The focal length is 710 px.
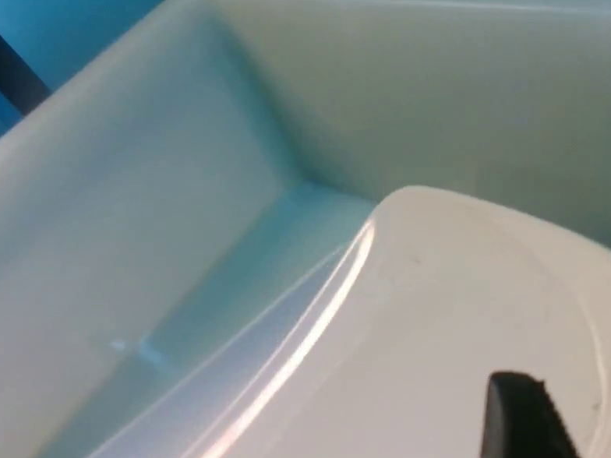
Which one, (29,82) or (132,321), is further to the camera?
(29,82)

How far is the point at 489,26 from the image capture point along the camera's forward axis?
0.262 meters

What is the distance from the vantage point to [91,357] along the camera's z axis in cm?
41.7

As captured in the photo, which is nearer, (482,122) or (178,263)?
(482,122)

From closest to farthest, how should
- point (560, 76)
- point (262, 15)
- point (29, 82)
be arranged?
point (560, 76), point (262, 15), point (29, 82)

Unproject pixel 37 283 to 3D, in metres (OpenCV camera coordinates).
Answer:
(-0.141, 0.029, 0.383)

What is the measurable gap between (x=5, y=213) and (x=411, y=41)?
8.51 inches

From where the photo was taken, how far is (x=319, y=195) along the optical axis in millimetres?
457

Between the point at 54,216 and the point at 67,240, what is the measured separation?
16mm

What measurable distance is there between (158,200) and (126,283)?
0.171ft

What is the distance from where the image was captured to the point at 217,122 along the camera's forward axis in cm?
42.3

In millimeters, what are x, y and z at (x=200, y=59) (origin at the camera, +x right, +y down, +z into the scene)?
(-59, -96, 405)

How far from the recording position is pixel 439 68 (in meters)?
0.297

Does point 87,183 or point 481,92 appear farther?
point 87,183

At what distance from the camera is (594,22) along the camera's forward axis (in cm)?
22.9

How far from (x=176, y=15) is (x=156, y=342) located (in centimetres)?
19.0

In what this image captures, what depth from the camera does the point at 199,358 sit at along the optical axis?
40.4cm

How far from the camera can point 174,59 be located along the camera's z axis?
0.397 metres

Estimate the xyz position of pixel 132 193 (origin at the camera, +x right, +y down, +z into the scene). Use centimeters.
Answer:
(-9.7, -2.0, 40.3)

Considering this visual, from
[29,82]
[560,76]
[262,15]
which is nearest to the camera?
[560,76]

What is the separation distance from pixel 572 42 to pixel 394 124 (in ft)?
0.391

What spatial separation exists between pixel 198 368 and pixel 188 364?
0.037 feet

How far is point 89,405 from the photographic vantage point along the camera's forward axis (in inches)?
16.41
